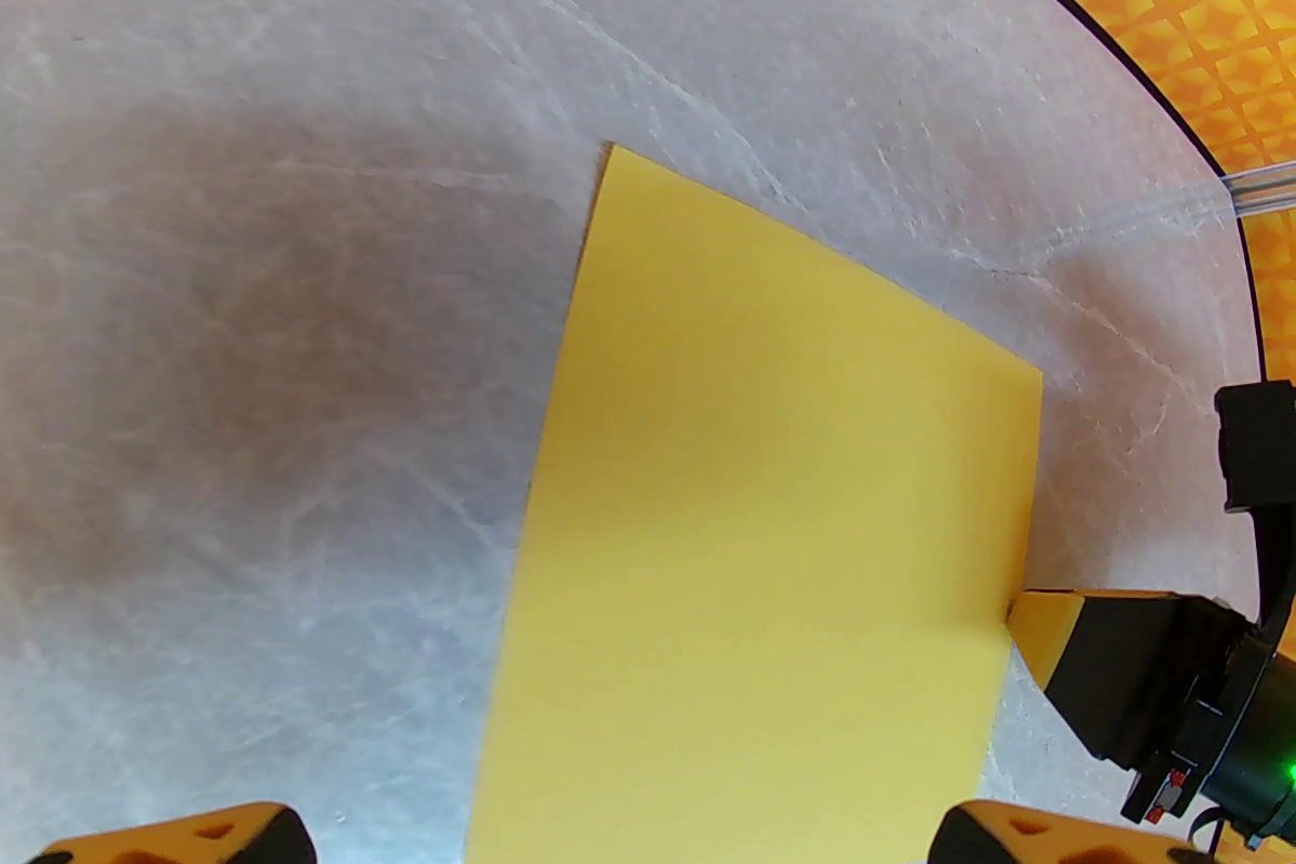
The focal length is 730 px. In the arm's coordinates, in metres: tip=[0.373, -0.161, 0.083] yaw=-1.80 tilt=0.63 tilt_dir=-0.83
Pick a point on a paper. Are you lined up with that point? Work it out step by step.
Paper: pixel (756, 660)
Going straight down, the gripper lands at: (440, 695)
Offset right in the picture ≈ 0.087 m
Offset up in the picture ≈ 0.002 m
Picture right, in the arm's axes = (cos(yaw), sin(yaw)) = (cos(-1.80), sin(-1.80)) = (-0.227, -0.974)
Picture up, in the arm's axes = (-sin(yaw), cos(yaw)) = (0.974, -0.227)
Move = offset right × picture right + offset up × picture up = 0.087 × (-0.227, -0.974) + 0.002 × (0.974, -0.227) = (-0.018, -0.085) m
Target = tip + move = (0.373, -0.161) + (-0.018, -0.085) = (0.355, -0.246) m
Distance to move = √((-0.018)² + (-0.085)²) = 0.087 m
Lined up (within 0.02 m)? 0.087 ≥ 0.02, so no
